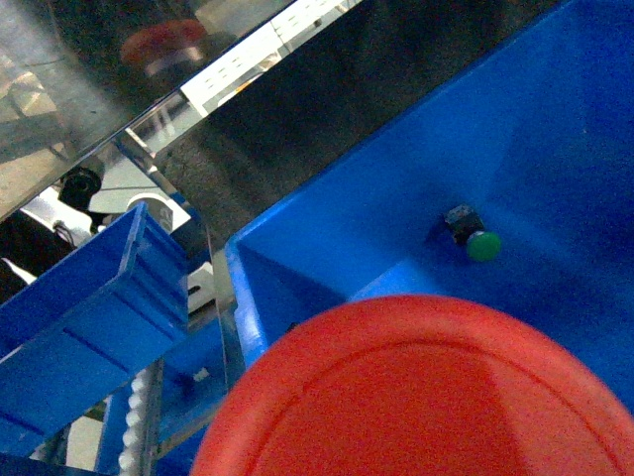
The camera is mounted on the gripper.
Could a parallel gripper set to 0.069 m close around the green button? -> yes
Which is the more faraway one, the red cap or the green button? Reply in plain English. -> That would be the green button.
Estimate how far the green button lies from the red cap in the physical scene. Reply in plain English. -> approx 0.383 m
